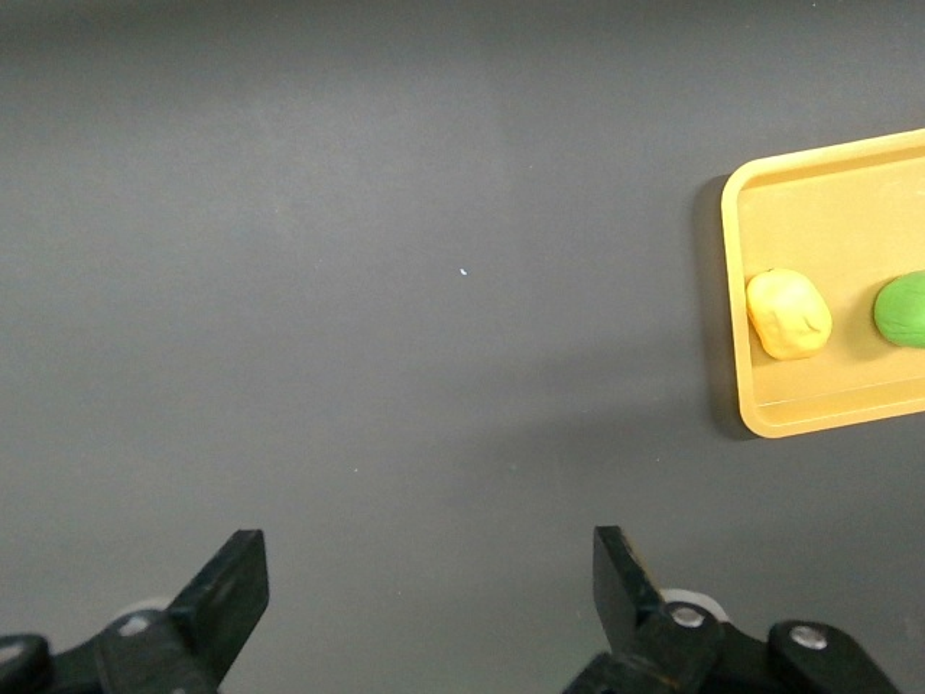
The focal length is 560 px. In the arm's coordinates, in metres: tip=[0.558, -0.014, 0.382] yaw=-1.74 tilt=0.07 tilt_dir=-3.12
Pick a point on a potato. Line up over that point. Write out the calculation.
Potato: at (788, 311)
Going straight down, the gripper lands at: (451, 356)
Error right in the picture ≈ 0.297 m
Error up in the picture ≈ 0.044 m
Picture right, in the arm's axes = (cos(yaw), sin(yaw)) = (cos(-1.74), sin(-1.74)) = (-0.168, -0.986)
Picture up, in the arm's axes = (-sin(yaw), cos(yaw)) = (0.986, -0.168)
Move = error right · picture right + error up · picture up = 0.297 · (-0.168, -0.986) + 0.044 · (0.986, -0.168) = (-0.007, -0.300) m
Target = tip + move = (0.558, -0.014) + (-0.007, -0.300) = (0.551, -0.314) m
Distance to move = √((-0.007)² + (-0.300)²) = 0.300 m
Already lined up (within 0.02 m)? 0.300 ≥ 0.02, so no
